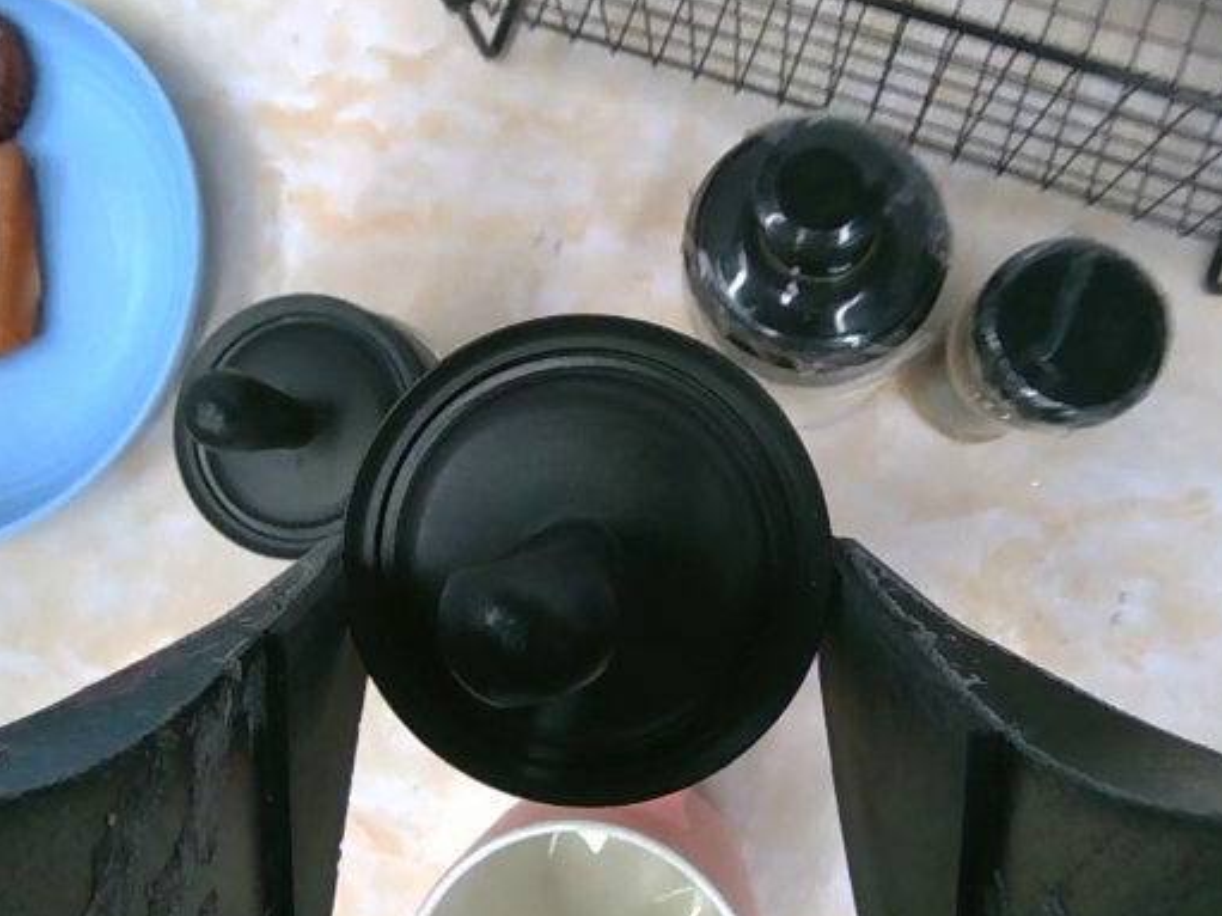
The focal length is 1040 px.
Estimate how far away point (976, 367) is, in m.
0.23
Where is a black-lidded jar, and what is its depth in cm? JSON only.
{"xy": [816, 240], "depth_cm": 19.1}
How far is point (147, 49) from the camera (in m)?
0.37
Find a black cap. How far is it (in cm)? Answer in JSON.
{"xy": [591, 548], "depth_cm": 11.0}
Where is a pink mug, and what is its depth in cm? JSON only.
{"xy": [591, 895], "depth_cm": 30.2}
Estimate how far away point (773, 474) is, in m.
0.12
